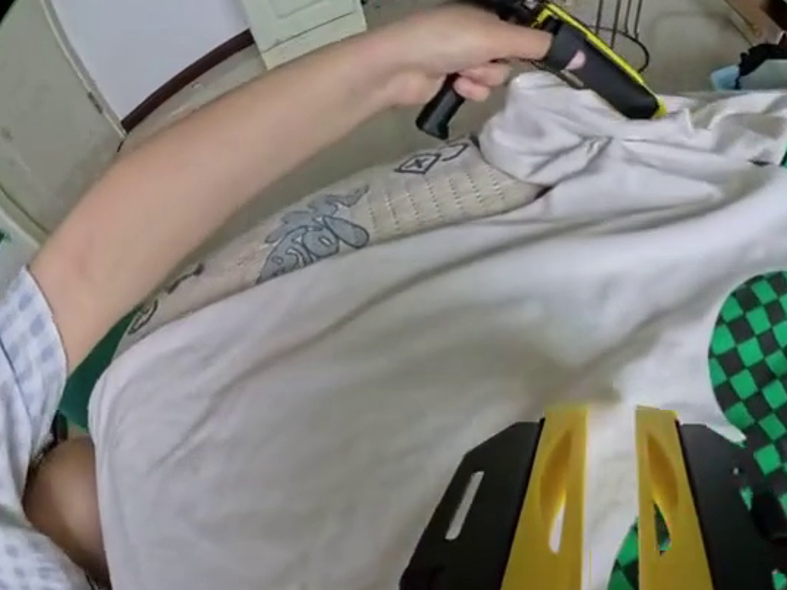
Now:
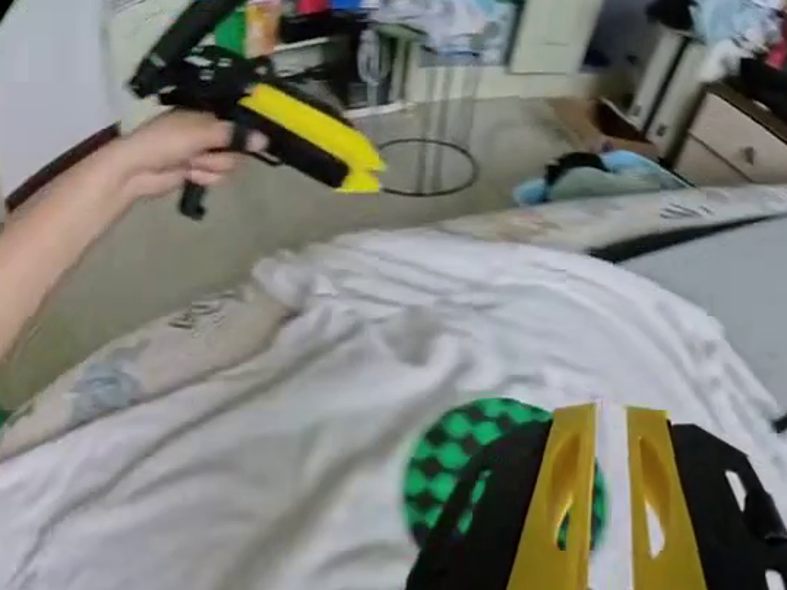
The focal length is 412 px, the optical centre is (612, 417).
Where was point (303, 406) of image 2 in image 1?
[607, 254]
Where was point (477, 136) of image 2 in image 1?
[644, 23]
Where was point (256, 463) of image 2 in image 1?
[558, 308]
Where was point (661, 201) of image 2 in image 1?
out of view
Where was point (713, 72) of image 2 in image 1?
out of view
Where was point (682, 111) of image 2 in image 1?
out of view
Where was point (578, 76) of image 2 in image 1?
out of view
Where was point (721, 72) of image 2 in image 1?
out of view
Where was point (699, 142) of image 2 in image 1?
out of view
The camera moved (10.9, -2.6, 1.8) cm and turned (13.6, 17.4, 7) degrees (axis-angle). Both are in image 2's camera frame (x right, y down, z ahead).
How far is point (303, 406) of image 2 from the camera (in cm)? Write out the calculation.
In image 1: (607, 254)
Lens distortion: too large to triangulate
Depth by eye ≈ 21.4 cm
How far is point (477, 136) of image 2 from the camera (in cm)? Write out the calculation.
In image 1: (644, 23)
Lens distortion: too large to triangulate
Depth by eye ≈ 142.8 cm
